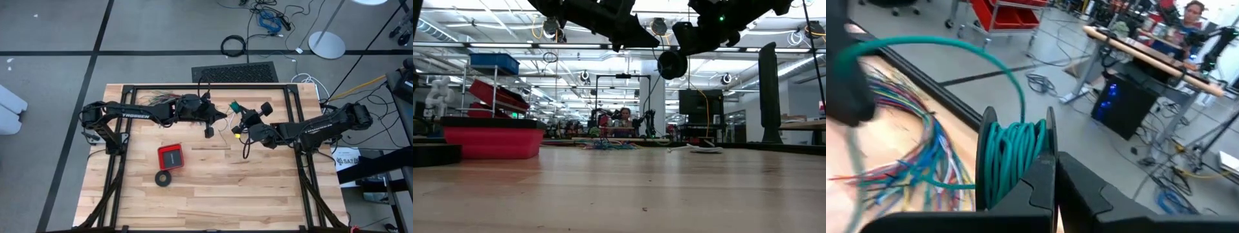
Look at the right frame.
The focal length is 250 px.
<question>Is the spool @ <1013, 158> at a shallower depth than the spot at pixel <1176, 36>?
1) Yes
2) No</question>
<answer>1</answer>
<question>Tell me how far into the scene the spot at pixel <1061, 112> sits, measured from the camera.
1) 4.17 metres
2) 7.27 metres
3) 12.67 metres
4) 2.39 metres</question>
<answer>4</answer>
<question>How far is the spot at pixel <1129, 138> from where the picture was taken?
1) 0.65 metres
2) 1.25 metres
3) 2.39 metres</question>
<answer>3</answer>
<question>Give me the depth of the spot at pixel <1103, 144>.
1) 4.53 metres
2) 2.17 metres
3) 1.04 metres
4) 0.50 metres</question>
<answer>2</answer>
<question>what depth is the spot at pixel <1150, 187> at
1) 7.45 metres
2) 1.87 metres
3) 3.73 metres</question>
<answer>2</answer>
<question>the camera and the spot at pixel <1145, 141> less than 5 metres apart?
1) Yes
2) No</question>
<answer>1</answer>
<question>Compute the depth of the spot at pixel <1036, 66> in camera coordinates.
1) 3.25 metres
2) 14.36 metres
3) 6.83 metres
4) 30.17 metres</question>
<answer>1</answer>
